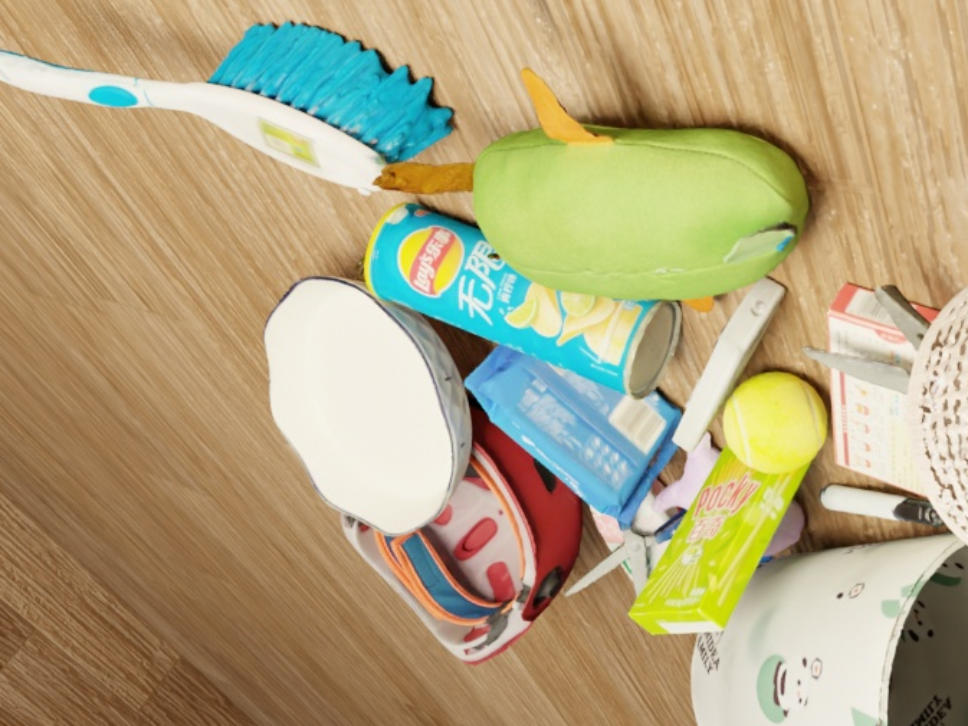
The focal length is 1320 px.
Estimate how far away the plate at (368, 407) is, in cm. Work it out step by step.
Opposite edges: (360, 284), (360, 521)
Physical span parallel to the image plane: about 18.0 cm
Apparent span = 521 - 284 = 237 px
Distance = focal length * physical span / apparent span = 1320 * 18.0 / 237 = 100.3 cm
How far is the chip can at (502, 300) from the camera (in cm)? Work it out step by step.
Opposite edges: (369, 239), (671, 358)
Physical span parallel to the image plane: about 21.7 cm
Apparent span = sqrt((671 - 369)^2 + (358 - 239)^2) = 325 px
Distance = focal length * physical span / apparent span = 1320 * 21.7 / 325 = 88.1 cm
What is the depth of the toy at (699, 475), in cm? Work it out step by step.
Opposite edges: (683, 467), (797, 541)
Physical span parallel to the image plane: about 10.1 cm
Apparent span = sqrt((797 - 683)^2 + (541 - 467)^2) = 136 px
Distance = focal length * physical span / apparent span = 1320 * 10.1 / 136 = 98.0 cm
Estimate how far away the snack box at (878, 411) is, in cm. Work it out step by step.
Opposite edges: (866, 286), (881, 483)
Physical span parallel to the image plane: about 11.7 cm
Apparent span = sqrt((881 - 866)^2 + (483 - 286)^2) = 198 px
Distance = focal length * physical span / apparent span = 1320 * 11.7 / 198 = 78.0 cm
